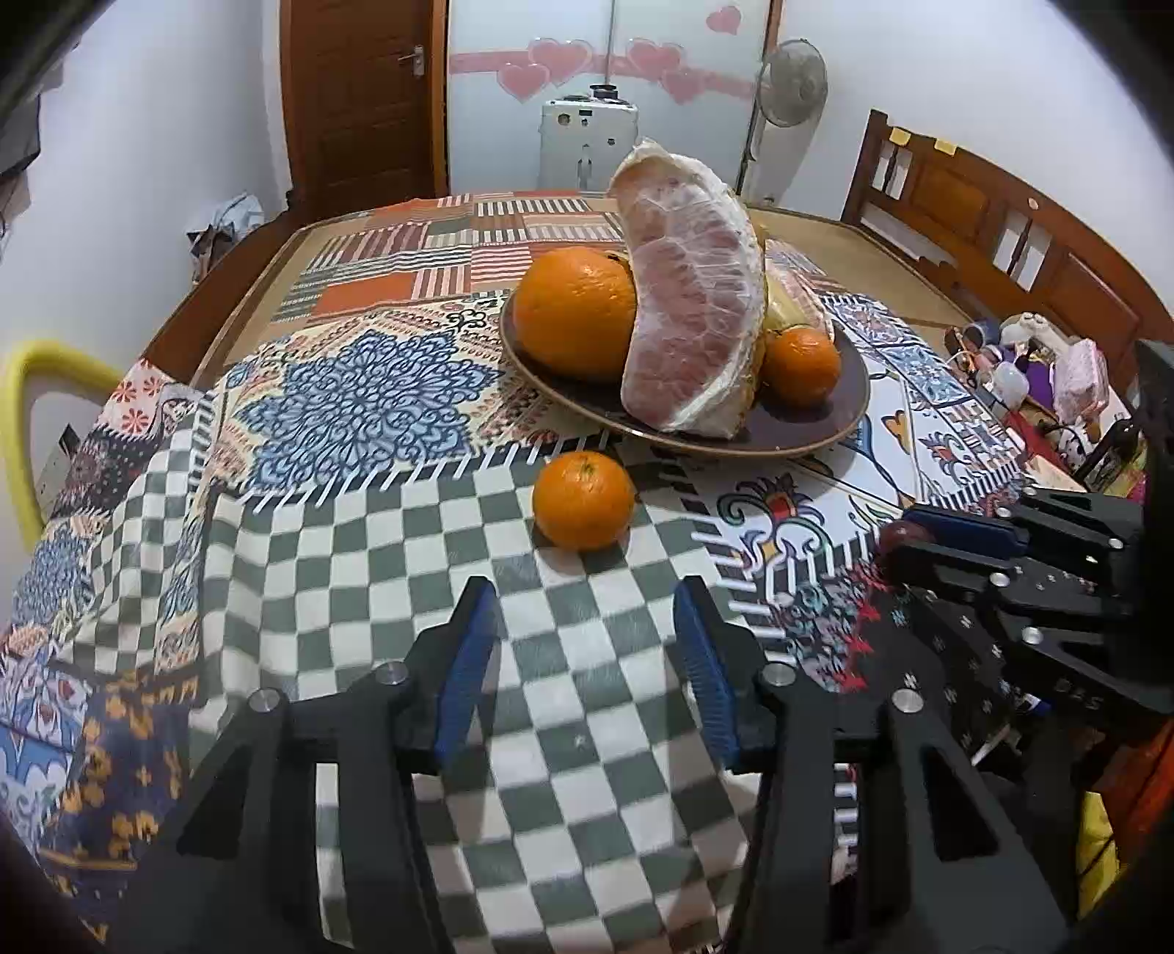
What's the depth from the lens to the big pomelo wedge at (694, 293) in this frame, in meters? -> 0.149 meters
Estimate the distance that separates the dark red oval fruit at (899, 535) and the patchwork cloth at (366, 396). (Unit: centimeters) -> 24.6 centimeters
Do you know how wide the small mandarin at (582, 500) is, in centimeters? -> 3.3 centimeters
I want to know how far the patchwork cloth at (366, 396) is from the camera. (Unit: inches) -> 8.1 inches
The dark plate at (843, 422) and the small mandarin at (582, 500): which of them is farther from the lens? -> The dark plate
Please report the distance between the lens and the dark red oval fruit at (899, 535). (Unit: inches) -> 5.5 inches
